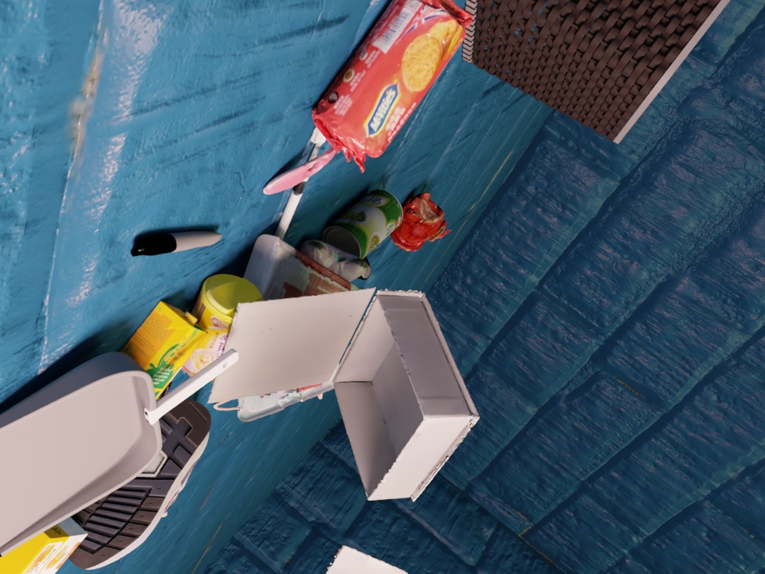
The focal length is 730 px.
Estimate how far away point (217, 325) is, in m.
0.737
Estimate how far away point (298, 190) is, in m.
0.783
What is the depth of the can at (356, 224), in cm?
104.2
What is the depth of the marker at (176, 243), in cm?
61.8
